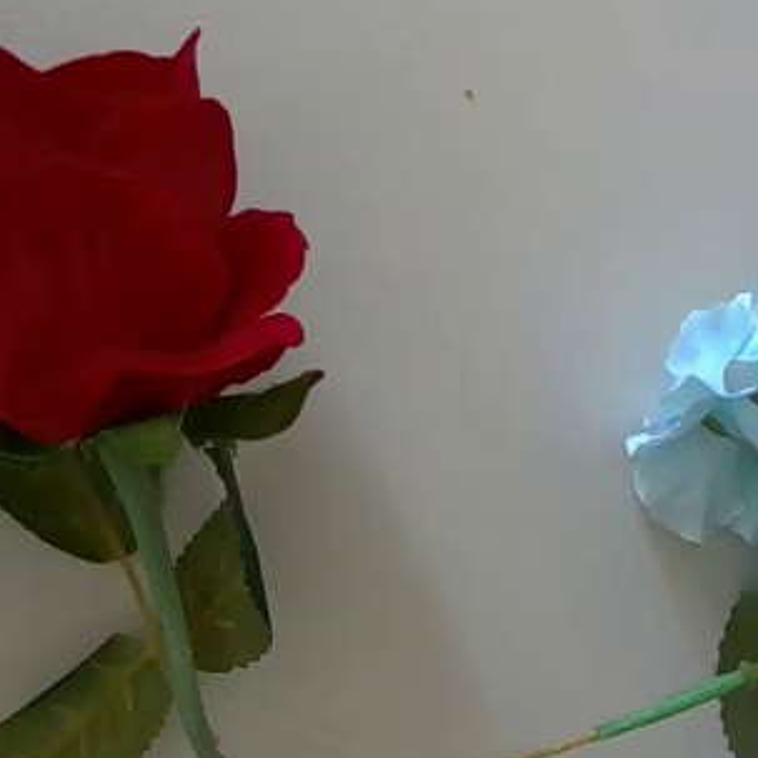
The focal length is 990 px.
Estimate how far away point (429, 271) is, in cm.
24.4
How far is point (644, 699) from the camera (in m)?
0.286
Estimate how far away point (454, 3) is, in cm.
23.8
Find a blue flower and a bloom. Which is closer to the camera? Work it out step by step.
Blue flower: pixel (756, 411), depth ≈ 25.4 cm
Bloom: pixel (73, 251), depth ≈ 14.2 cm
Depths: 14.2 < 25.4
Closer: bloom
